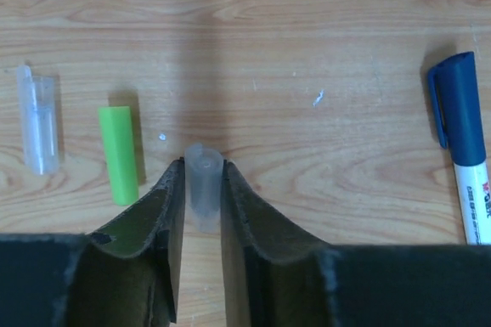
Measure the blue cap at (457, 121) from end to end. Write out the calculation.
Physical size ~ 4.1 cm
Endpoints: (449, 57), (463, 165)
Apparent size = sqrt((463 - 449)**2 + (165 - 57)**2) = 109 px
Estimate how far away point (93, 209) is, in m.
0.166
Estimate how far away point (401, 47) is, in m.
0.133
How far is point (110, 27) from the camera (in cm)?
14.0
